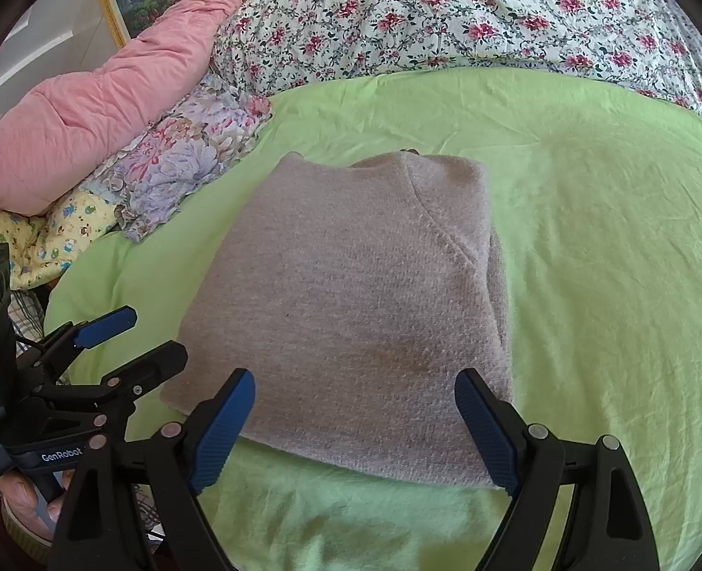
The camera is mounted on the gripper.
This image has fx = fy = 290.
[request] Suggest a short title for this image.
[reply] Folded knitwear on green bedding
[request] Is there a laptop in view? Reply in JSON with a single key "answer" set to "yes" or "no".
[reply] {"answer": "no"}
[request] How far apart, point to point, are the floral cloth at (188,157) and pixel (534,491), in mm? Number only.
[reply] 675
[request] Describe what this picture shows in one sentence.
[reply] A folded grey-brown knit garment lies on a light green sheet, with black gripper fingers with blue pads in front of it and floral and pink fabrics behind.
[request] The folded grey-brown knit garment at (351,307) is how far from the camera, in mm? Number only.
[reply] 154
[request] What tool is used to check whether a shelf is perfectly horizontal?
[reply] A spirit level
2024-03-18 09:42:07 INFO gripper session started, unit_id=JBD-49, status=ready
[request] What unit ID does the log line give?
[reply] The unit ID in the log line is JBD-49.
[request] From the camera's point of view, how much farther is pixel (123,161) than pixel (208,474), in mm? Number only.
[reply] 360
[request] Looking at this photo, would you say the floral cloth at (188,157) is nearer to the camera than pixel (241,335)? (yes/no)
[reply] no
